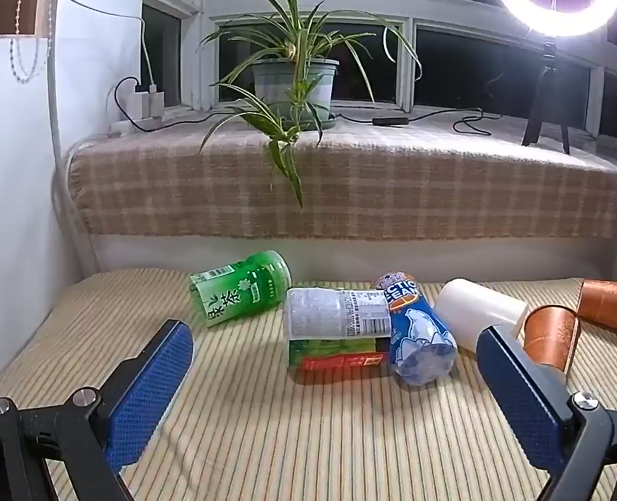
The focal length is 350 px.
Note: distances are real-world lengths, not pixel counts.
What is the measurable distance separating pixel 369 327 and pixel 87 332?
344mm

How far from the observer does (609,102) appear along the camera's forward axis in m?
1.02

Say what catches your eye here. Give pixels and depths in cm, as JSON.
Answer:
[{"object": "striped table cloth", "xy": [330, 463], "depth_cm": 24.3}, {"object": "green cup", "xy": [241, 289], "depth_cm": 39.6}, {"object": "potted plant", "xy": [294, 84], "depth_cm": 37.8}, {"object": "plaid-covered sill", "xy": [347, 188], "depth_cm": 44.7}]

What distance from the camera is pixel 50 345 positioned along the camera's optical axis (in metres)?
0.34

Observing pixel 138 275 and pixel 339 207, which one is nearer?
pixel 339 207

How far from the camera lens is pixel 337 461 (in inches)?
9.62

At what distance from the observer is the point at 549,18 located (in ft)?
1.28

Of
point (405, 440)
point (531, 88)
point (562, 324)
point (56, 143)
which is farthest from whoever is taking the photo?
point (531, 88)

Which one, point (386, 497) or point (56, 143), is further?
point (56, 143)

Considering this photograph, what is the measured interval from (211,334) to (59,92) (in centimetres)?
44.8

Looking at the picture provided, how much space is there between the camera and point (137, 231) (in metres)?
0.49

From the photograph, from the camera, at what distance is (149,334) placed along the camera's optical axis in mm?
379

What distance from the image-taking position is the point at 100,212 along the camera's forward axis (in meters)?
0.48

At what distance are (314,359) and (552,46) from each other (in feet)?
2.08

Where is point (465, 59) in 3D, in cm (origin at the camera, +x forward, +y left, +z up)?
(102.0, -56.1, 69.0)

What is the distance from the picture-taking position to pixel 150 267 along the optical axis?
51.9 cm

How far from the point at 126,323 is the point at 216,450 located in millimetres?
220

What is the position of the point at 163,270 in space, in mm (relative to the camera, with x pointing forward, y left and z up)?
(509, 227, -33)
